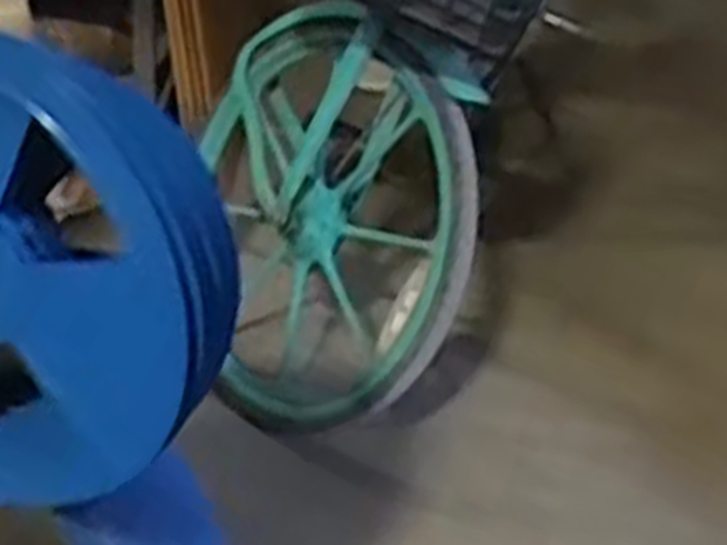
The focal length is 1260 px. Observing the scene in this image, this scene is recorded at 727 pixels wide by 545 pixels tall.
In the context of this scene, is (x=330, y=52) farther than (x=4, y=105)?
Yes

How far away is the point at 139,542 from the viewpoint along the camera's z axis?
42.24 inches

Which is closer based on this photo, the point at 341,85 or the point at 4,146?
the point at 4,146

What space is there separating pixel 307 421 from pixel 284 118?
0.46 meters

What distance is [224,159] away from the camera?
1948 mm

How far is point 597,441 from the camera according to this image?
1.87 metres

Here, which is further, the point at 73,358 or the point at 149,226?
the point at 73,358

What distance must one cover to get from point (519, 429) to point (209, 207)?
44.66 inches

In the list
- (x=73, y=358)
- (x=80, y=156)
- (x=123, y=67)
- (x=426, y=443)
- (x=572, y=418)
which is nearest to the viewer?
(x=80, y=156)

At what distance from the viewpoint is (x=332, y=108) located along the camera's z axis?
1.82 metres

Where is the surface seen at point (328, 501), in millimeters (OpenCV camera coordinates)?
(-49, 315, 1749)

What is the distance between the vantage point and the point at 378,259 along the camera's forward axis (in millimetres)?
2043

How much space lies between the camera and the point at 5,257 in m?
0.74

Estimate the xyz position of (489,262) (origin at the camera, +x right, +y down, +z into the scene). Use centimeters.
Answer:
(22.3, -1.8, 225.6)

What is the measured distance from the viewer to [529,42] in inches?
101.00

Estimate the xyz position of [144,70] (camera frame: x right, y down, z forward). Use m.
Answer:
(-0.422, -0.390, 2.421)

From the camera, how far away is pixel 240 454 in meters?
1.76

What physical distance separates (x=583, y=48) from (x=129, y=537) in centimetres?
186.2

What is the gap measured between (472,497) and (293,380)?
1.037 ft

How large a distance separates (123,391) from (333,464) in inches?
38.45

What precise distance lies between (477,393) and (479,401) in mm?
12

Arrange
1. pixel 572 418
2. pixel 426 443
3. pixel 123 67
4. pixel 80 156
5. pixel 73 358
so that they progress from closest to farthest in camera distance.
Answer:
pixel 80 156
pixel 73 358
pixel 426 443
pixel 572 418
pixel 123 67

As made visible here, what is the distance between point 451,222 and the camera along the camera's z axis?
143.6 cm
